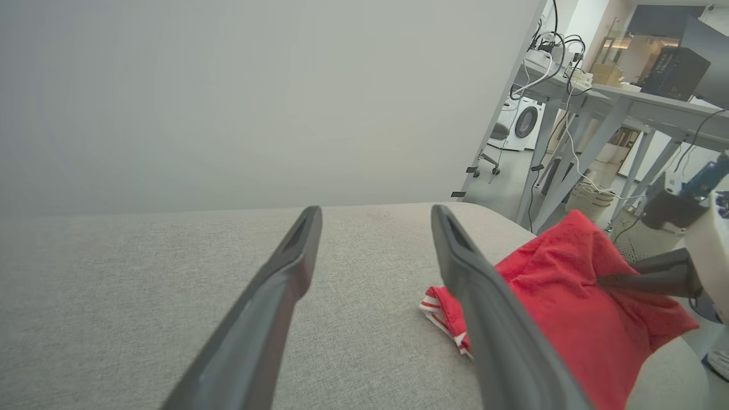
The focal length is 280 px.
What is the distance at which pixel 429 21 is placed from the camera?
629 mm

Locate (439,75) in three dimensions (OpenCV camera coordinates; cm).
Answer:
(19.2, -30.4, 70.8)

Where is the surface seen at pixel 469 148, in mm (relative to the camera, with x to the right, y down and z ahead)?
(331, -147, 882)

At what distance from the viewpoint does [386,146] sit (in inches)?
29.37

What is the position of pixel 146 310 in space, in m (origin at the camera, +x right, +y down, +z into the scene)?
(-0.186, 0.100, 0.229)

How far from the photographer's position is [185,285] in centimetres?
26.3

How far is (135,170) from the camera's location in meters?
0.53

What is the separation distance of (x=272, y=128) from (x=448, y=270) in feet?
1.92

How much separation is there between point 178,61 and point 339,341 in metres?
0.53

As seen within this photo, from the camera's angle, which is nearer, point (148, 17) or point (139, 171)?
point (148, 17)

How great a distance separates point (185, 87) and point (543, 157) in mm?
1309

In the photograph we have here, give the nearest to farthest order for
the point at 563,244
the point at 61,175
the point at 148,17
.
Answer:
the point at 563,244
the point at 148,17
the point at 61,175

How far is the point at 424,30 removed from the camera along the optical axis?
635 millimetres

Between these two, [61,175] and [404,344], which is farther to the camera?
[61,175]

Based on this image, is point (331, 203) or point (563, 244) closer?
point (563, 244)

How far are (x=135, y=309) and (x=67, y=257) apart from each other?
0.11 m

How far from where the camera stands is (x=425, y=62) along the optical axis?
26.61 inches

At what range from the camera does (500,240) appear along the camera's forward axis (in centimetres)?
52.2

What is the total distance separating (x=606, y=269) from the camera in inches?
11.61

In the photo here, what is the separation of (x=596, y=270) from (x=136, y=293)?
46.7 centimetres

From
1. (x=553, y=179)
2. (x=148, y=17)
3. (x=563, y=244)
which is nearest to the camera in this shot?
(x=563, y=244)

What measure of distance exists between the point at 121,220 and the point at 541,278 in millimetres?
506

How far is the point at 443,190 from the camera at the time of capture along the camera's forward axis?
92.6 centimetres
